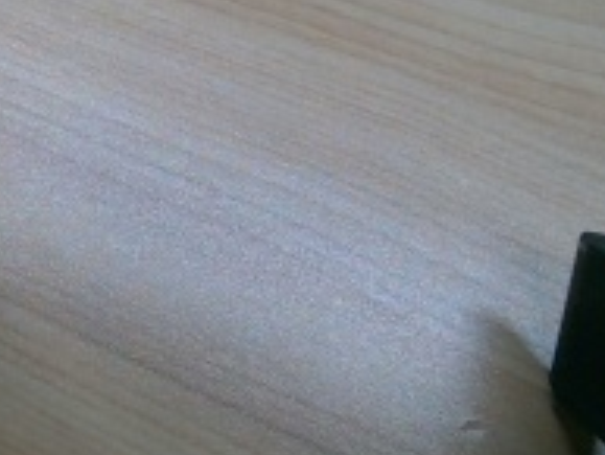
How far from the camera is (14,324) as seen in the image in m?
0.094

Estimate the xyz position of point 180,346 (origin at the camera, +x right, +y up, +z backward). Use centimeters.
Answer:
(-1.8, -1.7, -9.7)

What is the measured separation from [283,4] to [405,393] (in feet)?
0.237

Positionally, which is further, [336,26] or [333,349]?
[336,26]

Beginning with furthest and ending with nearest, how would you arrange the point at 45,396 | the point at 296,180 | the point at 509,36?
the point at 509,36 > the point at 296,180 > the point at 45,396

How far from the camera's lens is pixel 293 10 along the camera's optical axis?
12.8 cm

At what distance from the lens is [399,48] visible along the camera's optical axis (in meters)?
0.127

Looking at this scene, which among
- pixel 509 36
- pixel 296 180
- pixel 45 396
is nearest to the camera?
pixel 45 396

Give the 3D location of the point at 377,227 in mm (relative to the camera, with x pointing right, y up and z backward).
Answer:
(11, 0, -111)

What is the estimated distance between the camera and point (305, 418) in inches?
3.80

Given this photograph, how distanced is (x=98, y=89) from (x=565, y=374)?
0.082 m

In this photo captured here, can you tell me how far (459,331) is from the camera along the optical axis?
0.106 meters

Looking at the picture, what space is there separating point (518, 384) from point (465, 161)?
0.119ft

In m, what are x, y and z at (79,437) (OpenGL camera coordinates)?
(-0.030, -0.029, -0.090)

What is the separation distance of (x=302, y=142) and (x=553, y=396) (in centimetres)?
5.2

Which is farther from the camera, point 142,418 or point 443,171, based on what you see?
point 443,171

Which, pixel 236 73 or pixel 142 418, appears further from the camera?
pixel 236 73

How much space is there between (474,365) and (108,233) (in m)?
0.057

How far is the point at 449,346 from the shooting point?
10.5 cm

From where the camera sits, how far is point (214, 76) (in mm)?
118

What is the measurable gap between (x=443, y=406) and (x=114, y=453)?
1.81 inches

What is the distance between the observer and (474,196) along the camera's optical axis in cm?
11.7

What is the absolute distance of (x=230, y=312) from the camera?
0.101m
